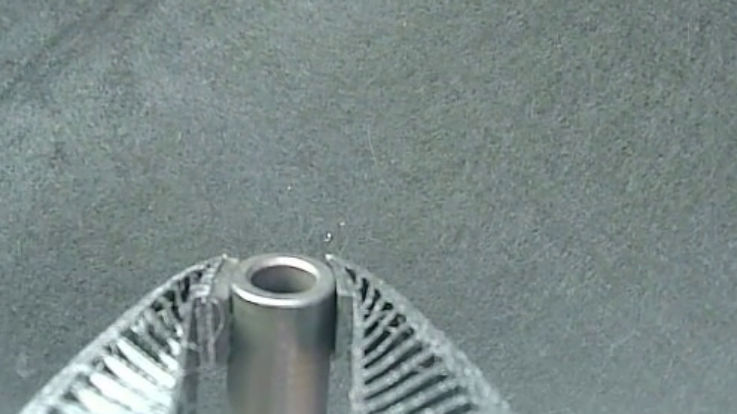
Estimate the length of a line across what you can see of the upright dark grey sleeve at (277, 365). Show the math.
True span ≈ 1.9 cm
Endpoints: (229, 364), (330, 367)
Apparent span = √((330 - 229)² + (367 - 364)²) = 101 px
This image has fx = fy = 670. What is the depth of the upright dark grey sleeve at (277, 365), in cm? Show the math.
Depth = focal length × true span / apparent span = 670 × 1.9 / 101 = 12.6 cm
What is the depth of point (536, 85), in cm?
21.9
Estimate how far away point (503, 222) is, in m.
0.21
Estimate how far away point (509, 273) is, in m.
0.21
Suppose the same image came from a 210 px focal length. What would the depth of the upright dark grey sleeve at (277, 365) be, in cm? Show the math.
Depth = focal length × true span / apparent span = 210 × 1.9 / 101 = 4.0 cm
